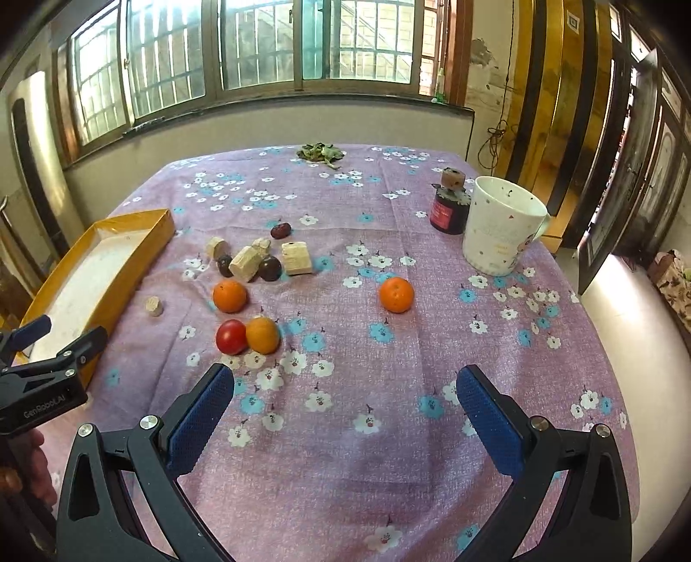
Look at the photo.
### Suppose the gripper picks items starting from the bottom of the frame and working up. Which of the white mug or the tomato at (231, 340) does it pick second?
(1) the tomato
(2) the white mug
2

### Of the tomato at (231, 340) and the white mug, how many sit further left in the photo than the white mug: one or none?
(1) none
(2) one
2

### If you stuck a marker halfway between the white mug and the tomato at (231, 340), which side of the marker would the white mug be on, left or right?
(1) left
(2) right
2

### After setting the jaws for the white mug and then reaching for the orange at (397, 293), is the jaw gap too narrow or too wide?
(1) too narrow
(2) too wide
2

